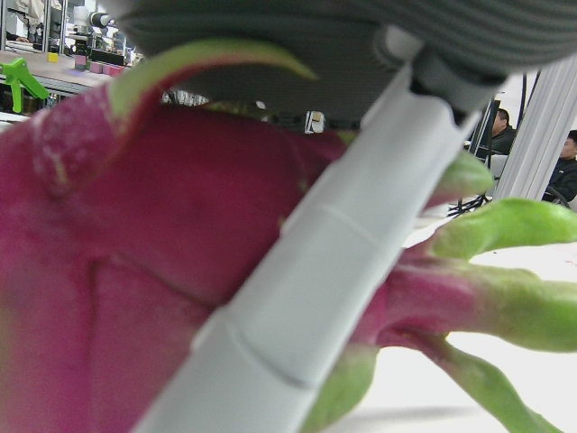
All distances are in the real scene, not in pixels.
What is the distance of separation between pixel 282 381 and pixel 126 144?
0.054 m

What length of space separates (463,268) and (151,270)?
0.072 meters

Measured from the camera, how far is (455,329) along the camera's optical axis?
98 mm

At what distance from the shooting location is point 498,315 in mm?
94

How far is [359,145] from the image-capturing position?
72mm

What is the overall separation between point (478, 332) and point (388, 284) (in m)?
0.025

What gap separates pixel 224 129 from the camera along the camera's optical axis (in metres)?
0.087

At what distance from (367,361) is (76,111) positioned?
0.080m

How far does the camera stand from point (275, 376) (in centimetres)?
6.1

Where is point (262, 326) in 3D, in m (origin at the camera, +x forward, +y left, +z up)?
(0.062, 0.004, -0.017)

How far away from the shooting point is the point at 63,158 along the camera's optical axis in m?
0.079

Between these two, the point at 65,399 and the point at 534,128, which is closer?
the point at 65,399

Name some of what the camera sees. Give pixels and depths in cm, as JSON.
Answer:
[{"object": "dragon fruit", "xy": [163, 271], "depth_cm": 7.9}]

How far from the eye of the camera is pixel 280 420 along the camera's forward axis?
0.062m

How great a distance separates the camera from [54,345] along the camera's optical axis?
0.257 feet

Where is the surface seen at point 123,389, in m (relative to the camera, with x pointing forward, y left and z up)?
(0.080, 0.032, -0.033)

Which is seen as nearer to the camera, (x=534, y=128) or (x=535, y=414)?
(x=535, y=414)
